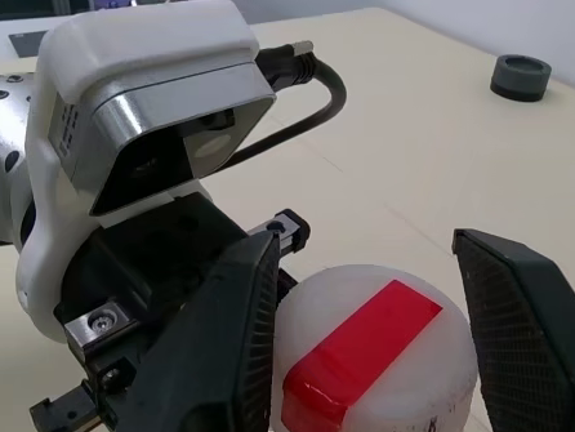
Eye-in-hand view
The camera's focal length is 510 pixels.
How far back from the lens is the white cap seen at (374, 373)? 88 mm
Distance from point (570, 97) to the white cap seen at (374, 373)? 604 mm
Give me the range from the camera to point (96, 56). 95 mm
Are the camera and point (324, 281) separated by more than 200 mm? no
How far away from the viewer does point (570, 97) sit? 573 mm
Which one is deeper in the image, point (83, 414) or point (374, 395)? point (83, 414)
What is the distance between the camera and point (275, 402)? 93 mm
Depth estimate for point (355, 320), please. 97 mm
